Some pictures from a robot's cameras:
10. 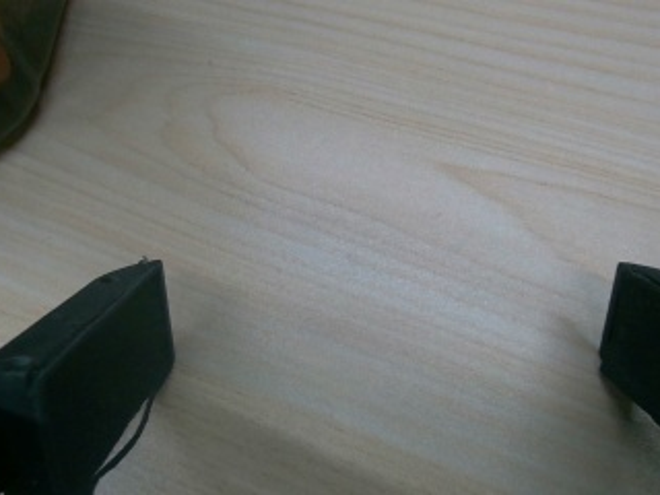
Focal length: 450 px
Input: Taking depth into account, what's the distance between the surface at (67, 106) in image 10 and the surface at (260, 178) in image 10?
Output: 6.6 cm
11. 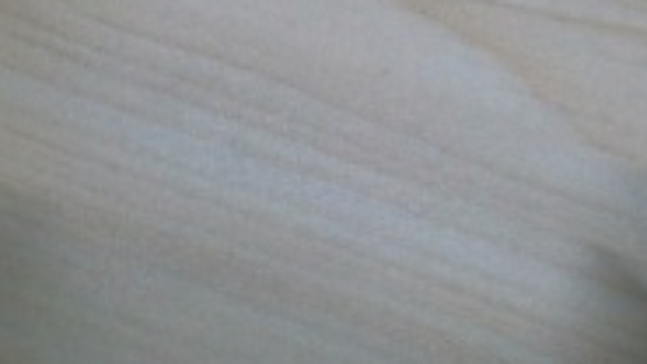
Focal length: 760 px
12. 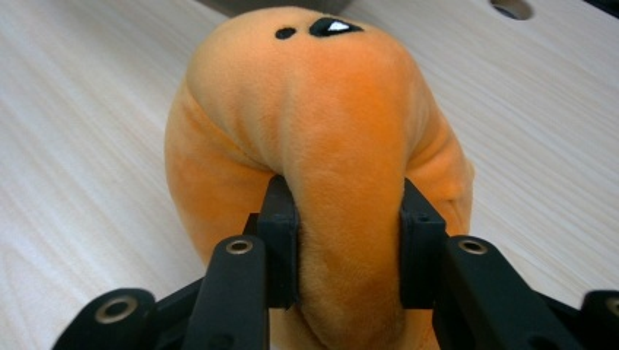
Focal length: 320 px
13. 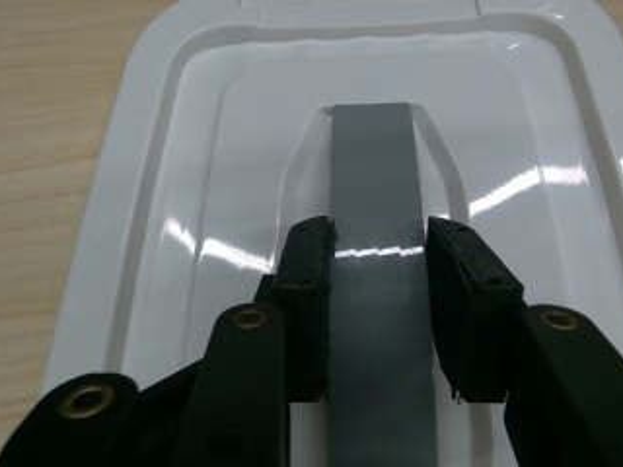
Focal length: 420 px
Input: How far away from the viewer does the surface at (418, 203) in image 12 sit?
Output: 8.2 cm
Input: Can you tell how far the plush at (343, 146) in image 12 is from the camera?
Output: 7.6 cm
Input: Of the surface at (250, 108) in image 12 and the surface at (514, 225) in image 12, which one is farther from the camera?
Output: The surface at (514, 225) in image 12
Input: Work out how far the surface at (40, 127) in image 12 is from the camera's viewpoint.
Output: 19.8 cm
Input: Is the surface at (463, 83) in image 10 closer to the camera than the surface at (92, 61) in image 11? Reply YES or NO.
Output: NO
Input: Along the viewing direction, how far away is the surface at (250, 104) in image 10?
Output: 13.4 cm
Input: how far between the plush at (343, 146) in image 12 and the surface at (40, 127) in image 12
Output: 21.7 cm
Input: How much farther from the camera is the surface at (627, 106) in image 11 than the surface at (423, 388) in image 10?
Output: 2.3 cm
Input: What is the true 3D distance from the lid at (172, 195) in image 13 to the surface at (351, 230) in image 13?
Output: 7.0 cm
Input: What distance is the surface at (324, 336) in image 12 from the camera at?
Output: 7.6 cm
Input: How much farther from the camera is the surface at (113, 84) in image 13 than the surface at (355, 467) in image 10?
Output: 7.5 cm
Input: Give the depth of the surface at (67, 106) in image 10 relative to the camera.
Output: 13.6 cm
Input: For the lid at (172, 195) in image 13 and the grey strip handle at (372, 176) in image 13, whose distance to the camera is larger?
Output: The lid
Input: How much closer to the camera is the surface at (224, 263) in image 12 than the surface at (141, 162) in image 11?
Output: 4.2 cm
